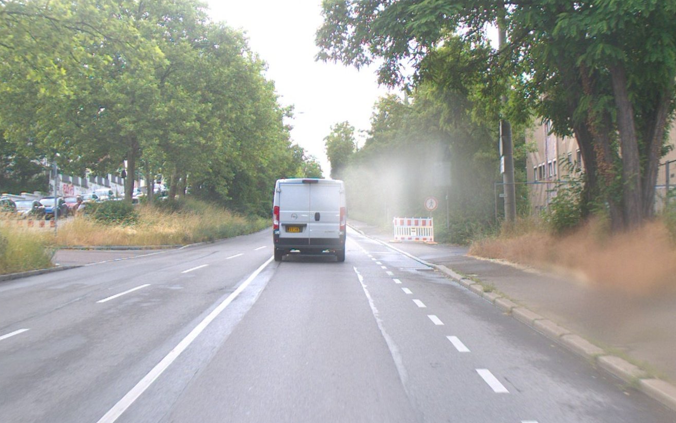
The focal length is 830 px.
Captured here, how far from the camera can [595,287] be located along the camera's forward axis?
13.6 m

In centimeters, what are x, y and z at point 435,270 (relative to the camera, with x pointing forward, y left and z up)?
(1966, -230, -132)

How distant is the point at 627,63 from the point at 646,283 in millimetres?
5693

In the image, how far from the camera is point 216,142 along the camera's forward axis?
3825cm

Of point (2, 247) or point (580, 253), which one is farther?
point (2, 247)

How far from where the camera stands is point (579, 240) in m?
18.4

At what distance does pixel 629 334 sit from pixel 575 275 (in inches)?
259

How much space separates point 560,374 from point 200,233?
31214mm

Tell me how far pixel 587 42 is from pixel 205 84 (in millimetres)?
26095

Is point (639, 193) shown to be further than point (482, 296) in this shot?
Yes

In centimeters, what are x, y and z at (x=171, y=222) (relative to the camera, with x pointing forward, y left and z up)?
(3726, 739, -44)

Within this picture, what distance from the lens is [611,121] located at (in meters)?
16.9

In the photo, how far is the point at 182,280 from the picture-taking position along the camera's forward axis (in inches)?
709

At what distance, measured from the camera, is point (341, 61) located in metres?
19.6

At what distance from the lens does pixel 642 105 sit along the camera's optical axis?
16.6 metres

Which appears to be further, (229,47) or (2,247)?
(229,47)

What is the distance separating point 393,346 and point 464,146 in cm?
2885

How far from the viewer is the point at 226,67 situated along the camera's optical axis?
3980cm

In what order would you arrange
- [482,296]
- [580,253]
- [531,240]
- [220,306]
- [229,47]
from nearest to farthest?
[220,306], [482,296], [580,253], [531,240], [229,47]

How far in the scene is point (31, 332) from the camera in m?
10.7

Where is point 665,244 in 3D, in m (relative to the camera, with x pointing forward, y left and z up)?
(14.31, -5.65, -0.55)

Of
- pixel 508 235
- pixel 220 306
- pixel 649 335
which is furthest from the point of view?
pixel 508 235

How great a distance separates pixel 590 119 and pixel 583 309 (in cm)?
648
